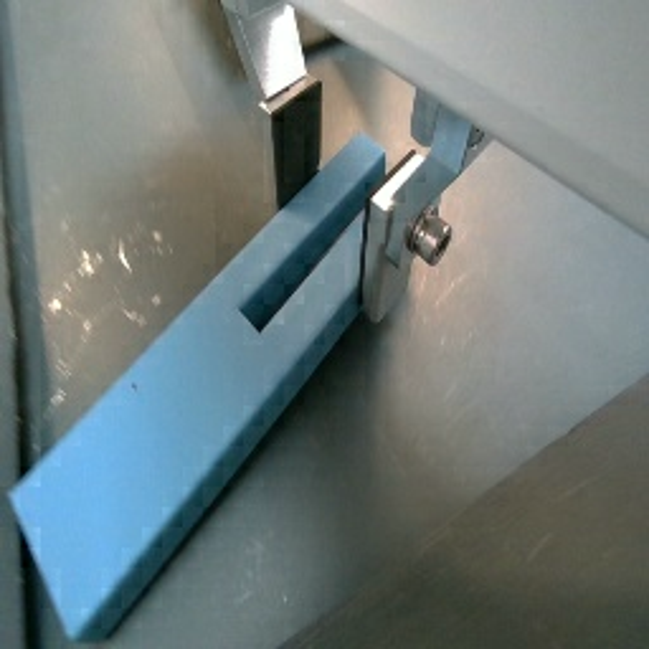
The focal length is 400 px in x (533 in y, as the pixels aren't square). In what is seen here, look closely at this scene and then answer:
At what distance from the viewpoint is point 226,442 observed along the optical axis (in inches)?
4.68

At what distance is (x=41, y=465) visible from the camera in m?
0.11

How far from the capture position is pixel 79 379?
0.14 metres

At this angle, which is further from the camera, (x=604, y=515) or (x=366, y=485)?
(x=366, y=485)

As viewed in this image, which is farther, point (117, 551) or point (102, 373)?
point (102, 373)

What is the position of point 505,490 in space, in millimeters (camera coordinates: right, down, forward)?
(55, 37, 115)

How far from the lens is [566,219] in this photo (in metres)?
0.18

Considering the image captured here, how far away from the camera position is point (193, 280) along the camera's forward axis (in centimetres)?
16.4

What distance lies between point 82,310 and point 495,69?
0.513ft

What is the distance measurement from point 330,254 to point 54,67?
0.21 metres

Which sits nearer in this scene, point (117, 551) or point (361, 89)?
point (117, 551)

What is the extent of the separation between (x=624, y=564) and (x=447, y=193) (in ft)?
0.44

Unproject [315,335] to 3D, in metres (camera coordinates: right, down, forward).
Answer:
(0.000, 0.003, 0.131)

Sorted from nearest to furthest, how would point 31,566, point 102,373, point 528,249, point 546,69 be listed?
1. point 546,69
2. point 31,566
3. point 102,373
4. point 528,249

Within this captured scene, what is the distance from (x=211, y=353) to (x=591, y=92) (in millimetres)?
108

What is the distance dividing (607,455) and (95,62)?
0.958 ft

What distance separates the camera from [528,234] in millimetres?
175

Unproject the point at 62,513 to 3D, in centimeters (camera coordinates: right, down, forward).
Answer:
(-7.0, 3.9, 10.8)

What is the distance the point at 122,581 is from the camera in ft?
0.34

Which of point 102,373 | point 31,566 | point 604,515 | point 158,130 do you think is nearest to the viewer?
point 604,515

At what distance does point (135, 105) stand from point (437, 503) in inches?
8.45

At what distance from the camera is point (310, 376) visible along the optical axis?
0.14m

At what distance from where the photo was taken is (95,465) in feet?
0.37
